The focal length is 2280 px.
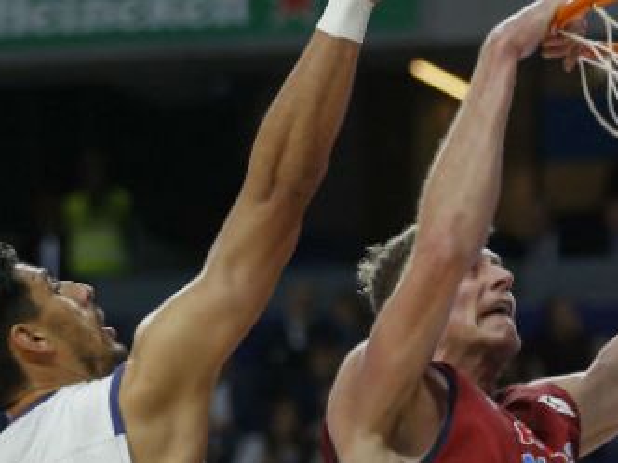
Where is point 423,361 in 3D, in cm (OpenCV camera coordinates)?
(20, 23, 408)

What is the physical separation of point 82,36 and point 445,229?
1196cm

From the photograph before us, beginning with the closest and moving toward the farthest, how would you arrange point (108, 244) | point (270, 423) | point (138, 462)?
1. point (138, 462)
2. point (270, 423)
3. point (108, 244)

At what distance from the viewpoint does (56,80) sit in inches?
690

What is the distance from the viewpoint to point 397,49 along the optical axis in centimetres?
1550

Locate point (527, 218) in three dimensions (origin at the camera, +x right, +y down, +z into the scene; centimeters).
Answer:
(160, -10, 1670)

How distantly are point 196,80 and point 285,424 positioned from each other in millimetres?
4736

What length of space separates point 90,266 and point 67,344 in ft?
40.5

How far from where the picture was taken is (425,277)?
4072mm

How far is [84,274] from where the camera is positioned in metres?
16.7

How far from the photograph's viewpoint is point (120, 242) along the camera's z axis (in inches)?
663

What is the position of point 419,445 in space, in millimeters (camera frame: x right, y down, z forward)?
(205, 396, 4215)

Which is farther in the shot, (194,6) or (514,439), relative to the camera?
(194,6)

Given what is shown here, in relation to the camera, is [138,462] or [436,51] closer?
[138,462]

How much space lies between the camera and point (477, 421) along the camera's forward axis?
13.9 feet

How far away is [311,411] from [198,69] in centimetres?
369

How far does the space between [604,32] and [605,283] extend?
1041 centimetres

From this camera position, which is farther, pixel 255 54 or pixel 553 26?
pixel 255 54

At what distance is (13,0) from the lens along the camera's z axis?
1596 cm

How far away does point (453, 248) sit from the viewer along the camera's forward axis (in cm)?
408

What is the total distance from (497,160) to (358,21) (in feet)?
1.20

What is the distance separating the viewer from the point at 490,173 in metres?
4.19

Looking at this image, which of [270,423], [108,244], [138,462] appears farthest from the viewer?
[108,244]
